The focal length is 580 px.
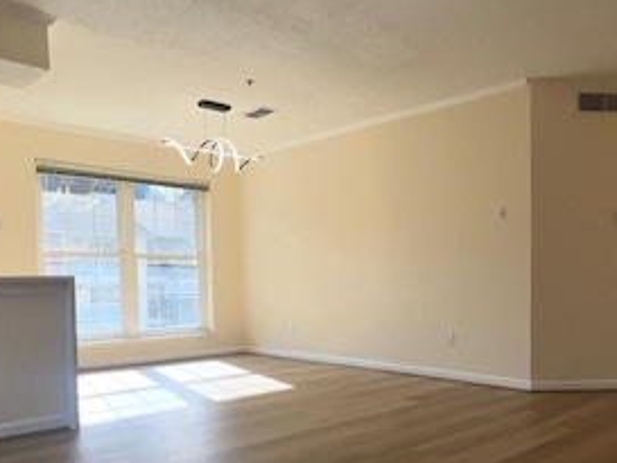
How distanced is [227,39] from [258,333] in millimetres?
4598

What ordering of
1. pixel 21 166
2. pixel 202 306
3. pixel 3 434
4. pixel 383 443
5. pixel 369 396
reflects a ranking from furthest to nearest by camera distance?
pixel 202 306
pixel 21 166
pixel 369 396
pixel 3 434
pixel 383 443

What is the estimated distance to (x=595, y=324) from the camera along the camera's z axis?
15.1 ft

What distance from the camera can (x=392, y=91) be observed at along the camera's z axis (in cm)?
543

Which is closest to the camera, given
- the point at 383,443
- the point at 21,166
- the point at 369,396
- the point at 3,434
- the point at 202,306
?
the point at 383,443

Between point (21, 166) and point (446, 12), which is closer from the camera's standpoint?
point (446, 12)

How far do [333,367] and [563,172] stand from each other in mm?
3318

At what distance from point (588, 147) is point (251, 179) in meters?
4.70

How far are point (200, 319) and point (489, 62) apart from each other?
528cm

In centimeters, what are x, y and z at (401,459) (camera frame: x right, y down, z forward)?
(52, 125, 298)

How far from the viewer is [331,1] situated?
373cm

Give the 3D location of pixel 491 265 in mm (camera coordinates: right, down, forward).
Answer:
(1705, 324, 5094)

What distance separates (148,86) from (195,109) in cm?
78

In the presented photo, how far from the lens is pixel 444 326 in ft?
18.0

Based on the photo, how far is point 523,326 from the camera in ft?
15.6

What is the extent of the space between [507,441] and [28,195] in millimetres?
5786

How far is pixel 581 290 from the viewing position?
15.2 feet

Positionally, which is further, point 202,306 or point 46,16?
point 202,306

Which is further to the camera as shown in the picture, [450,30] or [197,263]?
[197,263]

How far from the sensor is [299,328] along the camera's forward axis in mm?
7336

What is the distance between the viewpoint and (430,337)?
5632 millimetres

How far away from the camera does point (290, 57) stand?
4685mm

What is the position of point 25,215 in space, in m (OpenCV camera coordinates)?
(-2.95, -0.10, 6.89)
